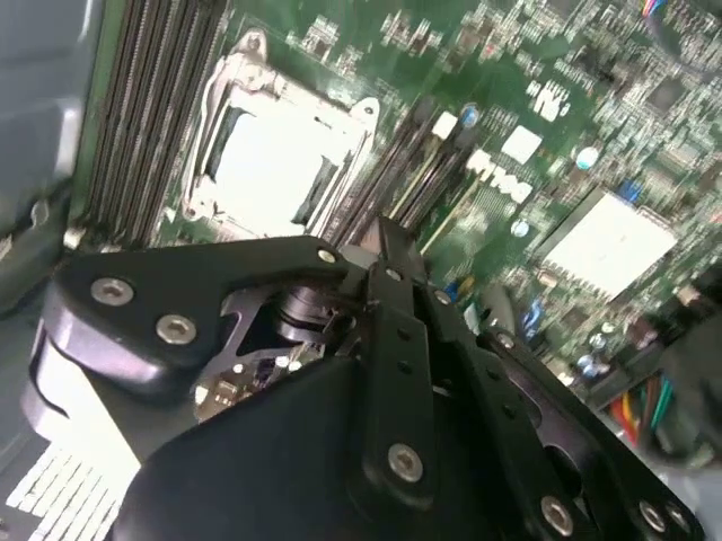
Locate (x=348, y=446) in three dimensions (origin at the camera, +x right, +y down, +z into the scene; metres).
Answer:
(-0.002, 0.028, 0.070)

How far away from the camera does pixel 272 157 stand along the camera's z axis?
0.209 m

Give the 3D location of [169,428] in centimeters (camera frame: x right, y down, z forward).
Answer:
(-3.0, 2.6, 7.0)

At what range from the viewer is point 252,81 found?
193mm

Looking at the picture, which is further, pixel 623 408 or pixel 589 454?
pixel 623 408

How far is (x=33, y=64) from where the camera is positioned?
172 millimetres

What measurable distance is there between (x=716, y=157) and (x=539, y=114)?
0.262 feet

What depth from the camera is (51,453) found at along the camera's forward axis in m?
0.227

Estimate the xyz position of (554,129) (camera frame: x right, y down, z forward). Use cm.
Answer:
(8.6, -6.1, 19.5)

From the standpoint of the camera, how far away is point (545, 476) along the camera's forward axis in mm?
74

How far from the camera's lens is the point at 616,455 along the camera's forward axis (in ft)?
0.307

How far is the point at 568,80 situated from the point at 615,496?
16.2 cm

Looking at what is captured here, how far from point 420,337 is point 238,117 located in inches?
5.86

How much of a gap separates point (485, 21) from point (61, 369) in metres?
0.183

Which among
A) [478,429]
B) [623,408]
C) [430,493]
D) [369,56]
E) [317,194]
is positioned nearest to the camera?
[430,493]

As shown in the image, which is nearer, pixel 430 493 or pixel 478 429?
pixel 430 493

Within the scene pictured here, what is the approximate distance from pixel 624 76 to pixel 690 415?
0.150 meters

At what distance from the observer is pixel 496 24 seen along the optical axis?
0.176 meters

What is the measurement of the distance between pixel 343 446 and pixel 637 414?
0.747 ft

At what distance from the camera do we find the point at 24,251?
0.230 m

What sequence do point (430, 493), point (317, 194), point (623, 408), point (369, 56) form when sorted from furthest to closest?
point (623, 408) → point (317, 194) → point (369, 56) → point (430, 493)

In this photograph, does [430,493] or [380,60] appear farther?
[380,60]

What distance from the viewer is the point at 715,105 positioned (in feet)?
0.596
